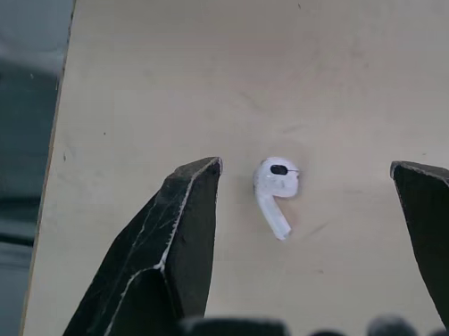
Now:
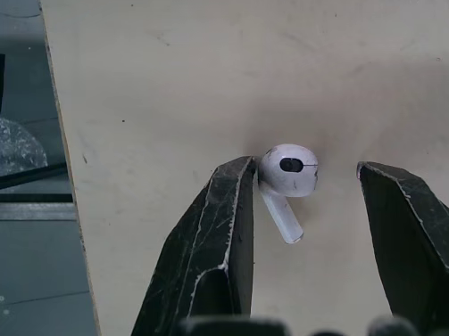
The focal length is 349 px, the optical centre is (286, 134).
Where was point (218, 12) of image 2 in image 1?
[198, 67]
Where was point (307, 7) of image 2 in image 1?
[263, 76]
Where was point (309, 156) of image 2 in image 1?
moved
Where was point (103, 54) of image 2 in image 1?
[104, 81]
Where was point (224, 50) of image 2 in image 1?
[196, 94]
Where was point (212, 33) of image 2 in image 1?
[190, 81]
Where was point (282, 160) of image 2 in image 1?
moved
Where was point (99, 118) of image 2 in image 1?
[87, 127]
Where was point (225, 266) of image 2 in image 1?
on the gripper
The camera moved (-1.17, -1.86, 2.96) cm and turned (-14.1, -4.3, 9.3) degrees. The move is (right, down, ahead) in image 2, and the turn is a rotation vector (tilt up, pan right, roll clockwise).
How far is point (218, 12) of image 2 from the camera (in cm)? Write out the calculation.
In image 1: (198, 67)
Lens distortion: small
Corrected for the turn = (198, 67) rotated by (14.1, 4.3, -9.3) degrees = (202, -11)
Shift in y = -11 - 12 = -23 px
Pixels from centre = -11 - 134 = -145 px
Depth = (focal length × move down - pixels from centre × move ahead) / shift = (349 × (-1.86) - (-145) × 2.96) / (-23) = (-649.14 - (-429.2)) / (-23) = -219.94 / (-23) = 9.6 cm
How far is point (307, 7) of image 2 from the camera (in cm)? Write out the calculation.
In image 1: (263, 76)
Lens distortion: small
Corrected for the turn = (263, 76) rotated by (14.1, 4.3, -9.3) degrees = (271, -15)
Shift in x = 271 - 307 = -36 px
Pixels from centre = 271 - 286 = -15 px
Depth = (focal length × move right - pixels from centre × move ahead) / shift = (349 × (-1.17) - (-15) × 2.96) / (-36) = (-408.33 - (-44.4)) / (-36) = -363.93 / (-36) = 10.1 cm
